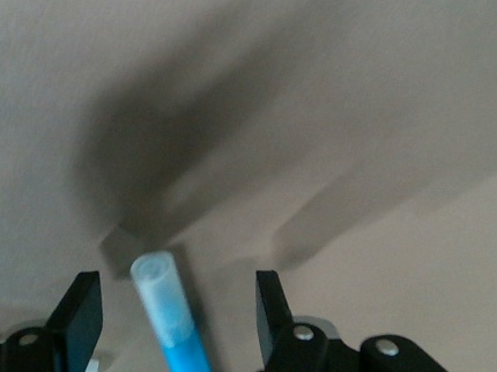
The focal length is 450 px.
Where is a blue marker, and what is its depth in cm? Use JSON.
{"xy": [154, 272], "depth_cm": 15.6}
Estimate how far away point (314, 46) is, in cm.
13.0
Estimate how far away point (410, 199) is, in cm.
15.8
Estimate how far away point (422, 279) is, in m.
0.178
